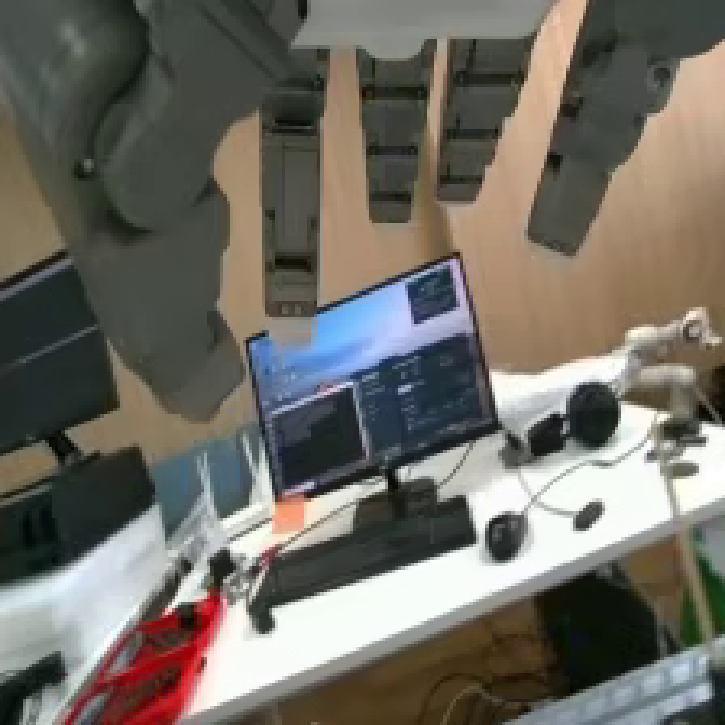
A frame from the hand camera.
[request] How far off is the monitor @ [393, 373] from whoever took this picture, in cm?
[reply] around 102 centimeters
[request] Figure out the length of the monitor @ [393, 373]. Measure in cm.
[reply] around 52 centimeters
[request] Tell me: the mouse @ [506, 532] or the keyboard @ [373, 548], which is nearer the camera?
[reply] the mouse
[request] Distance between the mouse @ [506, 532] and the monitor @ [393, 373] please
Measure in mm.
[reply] around 391 millimeters
